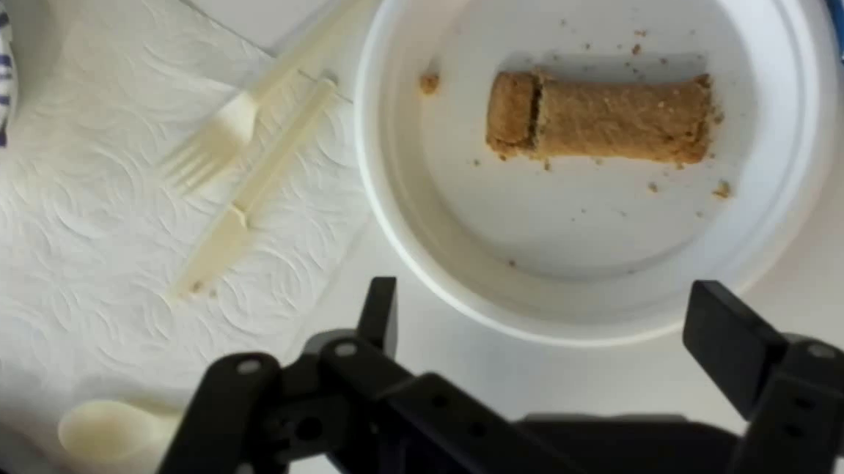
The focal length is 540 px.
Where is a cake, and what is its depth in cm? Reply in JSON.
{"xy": [611, 120], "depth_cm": 25.0}
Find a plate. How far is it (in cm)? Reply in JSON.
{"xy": [589, 226], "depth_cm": 27.2}
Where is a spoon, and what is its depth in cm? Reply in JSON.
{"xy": [109, 431], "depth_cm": 30.4}
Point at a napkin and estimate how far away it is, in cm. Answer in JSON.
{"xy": [105, 248], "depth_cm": 29.1}
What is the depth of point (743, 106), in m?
0.258
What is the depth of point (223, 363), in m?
0.109
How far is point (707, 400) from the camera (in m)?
0.282
